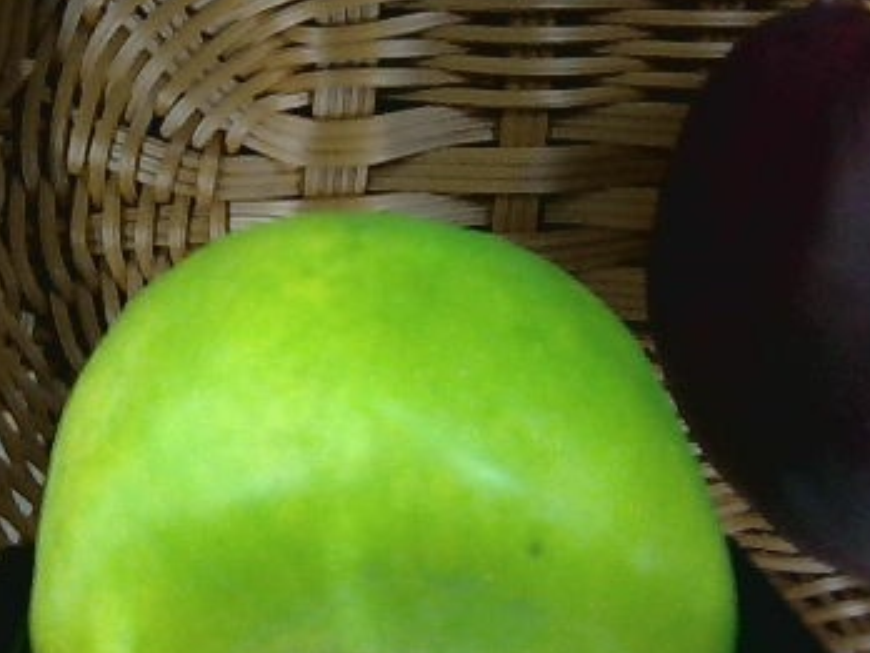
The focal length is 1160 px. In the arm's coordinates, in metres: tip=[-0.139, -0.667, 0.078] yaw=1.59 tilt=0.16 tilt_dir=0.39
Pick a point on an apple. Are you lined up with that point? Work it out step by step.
Apple: pixel (378, 506)
Going straight down, the gripper lands at: (318, 380)
Offset right in the picture ≈ -0.002 m
Offset up in the picture ≈ 0.029 m, ignoring height (the point only appears below the landing spot because of the viewpoint)
Picture right, in the arm's axes = (cos(yaw), sin(yaw)) = (cos(1.59), sin(1.59)) = (-0.019, 1.000)
Picture up, in the arm's axes = (-sin(yaw), cos(yaw)) = (-1.000, -0.019)
Move = offset right × picture right + offset up × picture up = -0.002 × (-0.019, 1.000) + 0.029 × (-1.000, -0.019) = (-0.029, -0.003) m
Target = tip + move = (-0.139, -0.667) + (-0.029, -0.003) = (-0.168, -0.670) m
Distance to move = √((-0.029)² + (-0.003)²) = 0.029 m
Lined up (within 0.02 m)? 0.029 ≥ 0.02, so no
